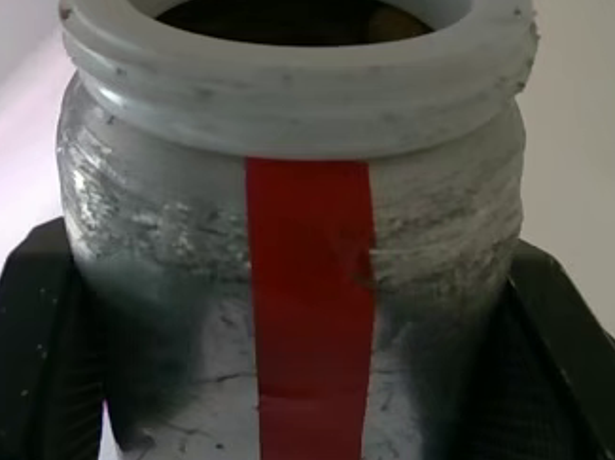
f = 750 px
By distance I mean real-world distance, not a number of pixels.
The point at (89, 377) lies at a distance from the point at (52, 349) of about 0.01m.
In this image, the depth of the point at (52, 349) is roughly 0.06m.
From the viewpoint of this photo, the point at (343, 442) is 0.07m away.
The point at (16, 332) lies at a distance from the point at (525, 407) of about 0.05m.
